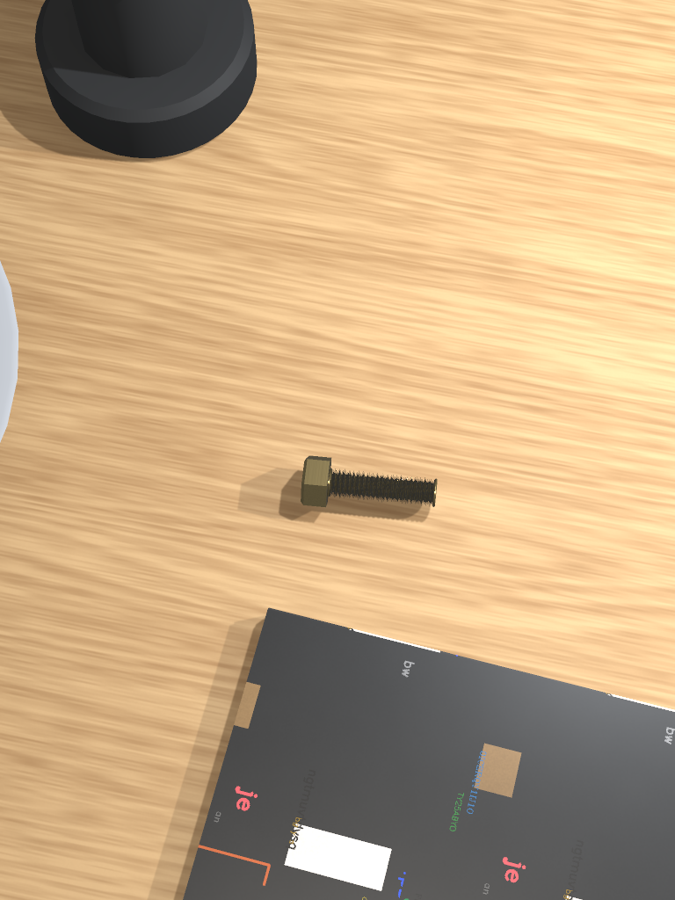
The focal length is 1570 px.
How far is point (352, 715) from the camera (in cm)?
59.2
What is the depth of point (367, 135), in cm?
70.6
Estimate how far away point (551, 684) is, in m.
0.60
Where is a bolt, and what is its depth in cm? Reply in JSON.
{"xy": [357, 485], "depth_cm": 62.5}
